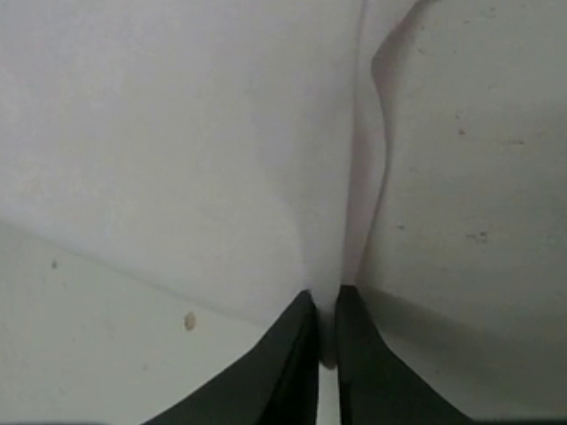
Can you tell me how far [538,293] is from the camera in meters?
0.120

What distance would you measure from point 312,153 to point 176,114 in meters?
0.048

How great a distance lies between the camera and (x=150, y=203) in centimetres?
19.4

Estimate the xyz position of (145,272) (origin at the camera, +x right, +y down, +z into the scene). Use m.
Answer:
(-0.039, 0.017, 0.201)

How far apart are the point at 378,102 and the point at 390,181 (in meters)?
0.016

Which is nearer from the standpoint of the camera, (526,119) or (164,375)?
(526,119)

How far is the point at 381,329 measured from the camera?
0.146m

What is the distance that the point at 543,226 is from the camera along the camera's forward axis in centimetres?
11.8

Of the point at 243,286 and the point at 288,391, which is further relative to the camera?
the point at 243,286

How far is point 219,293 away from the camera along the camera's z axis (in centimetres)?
18.0

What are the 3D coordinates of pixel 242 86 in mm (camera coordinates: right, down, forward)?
(-10, -30, 163)

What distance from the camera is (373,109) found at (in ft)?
0.455

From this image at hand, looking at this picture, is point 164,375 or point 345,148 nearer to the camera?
point 345,148

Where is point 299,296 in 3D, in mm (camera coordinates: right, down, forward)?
(3, 17, 140)

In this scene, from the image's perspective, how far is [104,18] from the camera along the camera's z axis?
197mm

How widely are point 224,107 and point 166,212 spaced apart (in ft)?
0.125

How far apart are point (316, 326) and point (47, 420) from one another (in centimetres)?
16.1

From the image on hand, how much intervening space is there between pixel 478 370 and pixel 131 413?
126 mm

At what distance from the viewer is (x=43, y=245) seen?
0.788ft

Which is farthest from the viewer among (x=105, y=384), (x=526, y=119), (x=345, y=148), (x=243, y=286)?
(x=105, y=384)

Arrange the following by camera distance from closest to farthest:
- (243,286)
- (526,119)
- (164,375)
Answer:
1. (526,119)
2. (243,286)
3. (164,375)

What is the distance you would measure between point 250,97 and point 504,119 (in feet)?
0.211

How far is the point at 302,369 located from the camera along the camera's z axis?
10.9 centimetres
